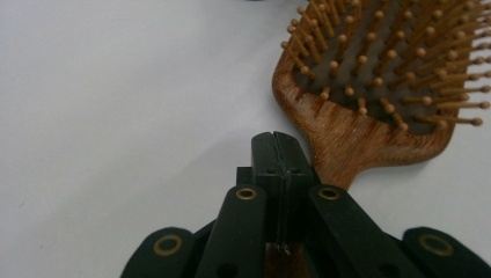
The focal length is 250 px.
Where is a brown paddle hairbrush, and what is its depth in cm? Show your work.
Position in the image: (371, 78)
Opposite edges: (275, 94), (468, 94)
Apparent size = 468 - 275 = 193 px
Real size ~ 7.0 cm
Depth = focal length * real size / apparent size = 250 * 7.0 / 193 = 9.1 cm
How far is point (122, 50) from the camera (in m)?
0.142
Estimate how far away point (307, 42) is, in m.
0.098
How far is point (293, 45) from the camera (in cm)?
10.3
